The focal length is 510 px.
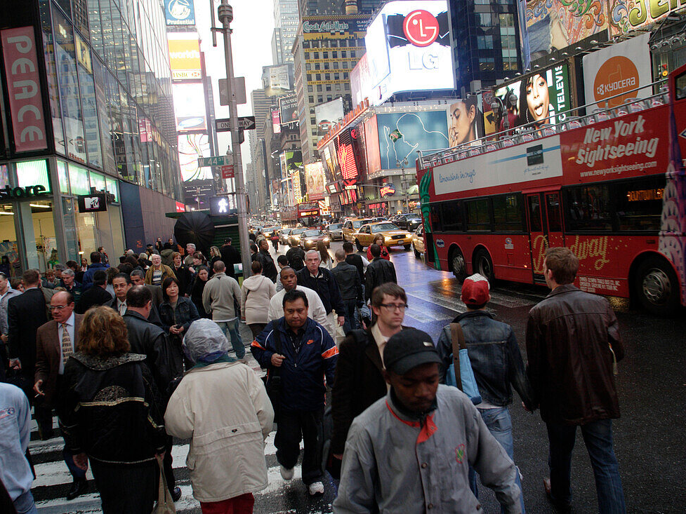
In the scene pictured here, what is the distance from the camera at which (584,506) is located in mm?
3789

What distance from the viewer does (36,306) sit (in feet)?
21.6

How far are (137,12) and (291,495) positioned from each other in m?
40.9

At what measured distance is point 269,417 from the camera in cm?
340

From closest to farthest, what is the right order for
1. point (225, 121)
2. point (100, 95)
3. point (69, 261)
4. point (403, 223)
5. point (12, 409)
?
point (12, 409), point (69, 261), point (225, 121), point (100, 95), point (403, 223)

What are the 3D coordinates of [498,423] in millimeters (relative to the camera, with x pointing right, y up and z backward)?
(1043, -1122, -3403)

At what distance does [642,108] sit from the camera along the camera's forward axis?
907 cm

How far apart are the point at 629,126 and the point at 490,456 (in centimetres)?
911

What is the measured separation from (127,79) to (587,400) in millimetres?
32817

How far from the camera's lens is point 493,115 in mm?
44639

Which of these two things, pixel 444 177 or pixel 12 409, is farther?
pixel 444 177

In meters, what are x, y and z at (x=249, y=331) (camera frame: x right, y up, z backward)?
(-1.90, -1.52, -10.51)

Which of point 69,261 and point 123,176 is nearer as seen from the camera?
point 69,261

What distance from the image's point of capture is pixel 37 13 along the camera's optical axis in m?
16.5

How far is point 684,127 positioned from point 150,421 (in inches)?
353

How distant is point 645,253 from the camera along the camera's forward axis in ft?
30.6

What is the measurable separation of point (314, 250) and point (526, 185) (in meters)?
6.98

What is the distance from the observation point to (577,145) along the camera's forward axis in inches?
420

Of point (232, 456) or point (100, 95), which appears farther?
point (100, 95)

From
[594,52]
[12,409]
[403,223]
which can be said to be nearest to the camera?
[12,409]

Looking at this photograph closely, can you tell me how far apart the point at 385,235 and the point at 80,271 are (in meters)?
18.3

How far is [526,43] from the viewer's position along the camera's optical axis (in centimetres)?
3762

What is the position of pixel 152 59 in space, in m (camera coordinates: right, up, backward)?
(-15.92, 16.53, -43.24)
